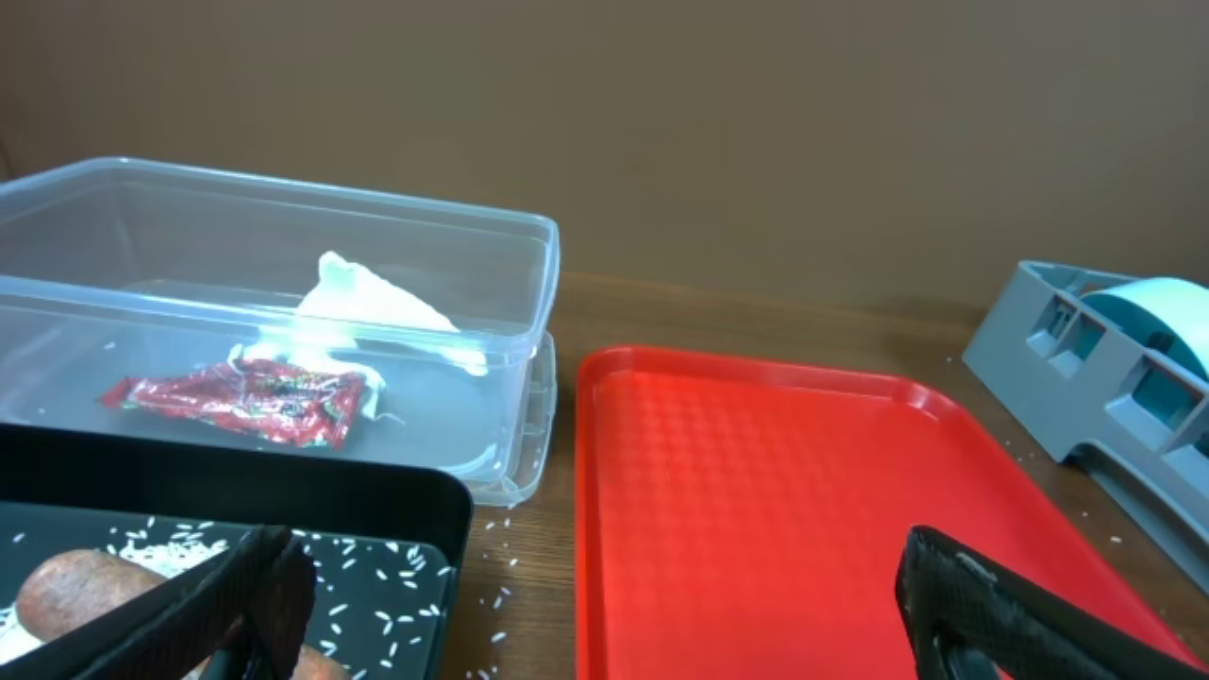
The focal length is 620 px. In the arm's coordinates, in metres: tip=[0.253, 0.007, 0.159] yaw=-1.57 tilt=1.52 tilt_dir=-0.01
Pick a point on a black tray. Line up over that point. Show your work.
Black tray: pixel (89, 484)
Spot straight below the gripper: below the picture
Offset right in the picture ≈ -0.220 m
Offset up in the picture ≈ 0.148 m
Picture right, in the arm's axes = (cos(yaw), sin(yaw)) = (cos(-1.57), sin(-1.57)) = (0.001, -1.000)
Picture up, in the arm's axes = (-sin(yaw), cos(yaw)) = (1.000, 0.001)
Move = offset right × picture right + offset up × picture up = -0.220 × (0.001, -1.000) + 0.148 × (1.000, 0.001) = (0.148, 0.220) m
Target = tip + move = (0.253, 0.007) + (0.148, 0.220) = (0.401, 0.227) m
Length of the move = √(0.148² + 0.220²) = 0.265 m
Lined up already (within 0.02 m)? 0.265 ≥ 0.02, so no
